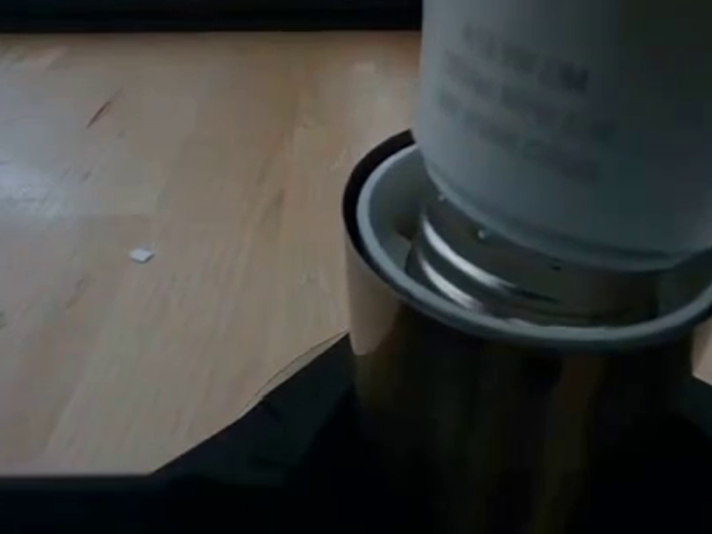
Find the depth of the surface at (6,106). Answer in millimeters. approximately 253 millimeters
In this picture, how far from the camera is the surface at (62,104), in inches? approximately 10.0 inches
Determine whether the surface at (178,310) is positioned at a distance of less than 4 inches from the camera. no
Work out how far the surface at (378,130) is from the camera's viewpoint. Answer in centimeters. approximately 22.4 centimeters
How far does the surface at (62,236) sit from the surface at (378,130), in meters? approximately 0.114 meters
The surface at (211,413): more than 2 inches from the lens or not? yes
